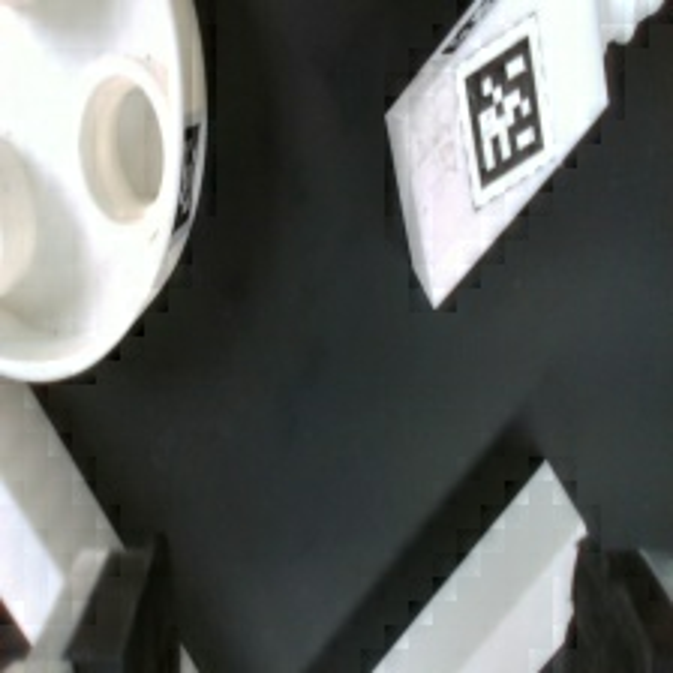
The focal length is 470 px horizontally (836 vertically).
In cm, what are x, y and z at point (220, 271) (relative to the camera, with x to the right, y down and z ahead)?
(-4.7, -1.3, 18.4)

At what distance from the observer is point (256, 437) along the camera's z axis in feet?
0.64

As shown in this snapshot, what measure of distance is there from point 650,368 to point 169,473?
0.20 metres

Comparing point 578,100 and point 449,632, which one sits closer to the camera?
point 578,100

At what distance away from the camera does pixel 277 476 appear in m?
0.20

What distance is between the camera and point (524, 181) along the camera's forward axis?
5.88 inches

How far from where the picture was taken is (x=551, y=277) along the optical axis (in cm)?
19.1

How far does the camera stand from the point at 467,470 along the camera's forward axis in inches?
7.96

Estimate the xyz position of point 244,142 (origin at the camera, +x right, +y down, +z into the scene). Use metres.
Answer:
(-0.036, -0.039, 0.177)

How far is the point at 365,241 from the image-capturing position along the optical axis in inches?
7.28

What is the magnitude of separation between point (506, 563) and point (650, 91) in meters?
0.12

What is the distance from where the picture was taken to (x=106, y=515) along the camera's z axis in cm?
19.7

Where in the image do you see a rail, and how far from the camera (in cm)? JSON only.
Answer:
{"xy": [527, 542], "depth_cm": 18.9}

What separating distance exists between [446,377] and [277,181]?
0.266 ft

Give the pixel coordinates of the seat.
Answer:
(76, 181)

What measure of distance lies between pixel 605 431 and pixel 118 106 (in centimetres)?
20.4

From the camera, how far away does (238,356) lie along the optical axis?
0.19 m

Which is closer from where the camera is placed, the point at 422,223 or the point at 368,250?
the point at 422,223

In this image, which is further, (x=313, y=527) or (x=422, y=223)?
(x=313, y=527)
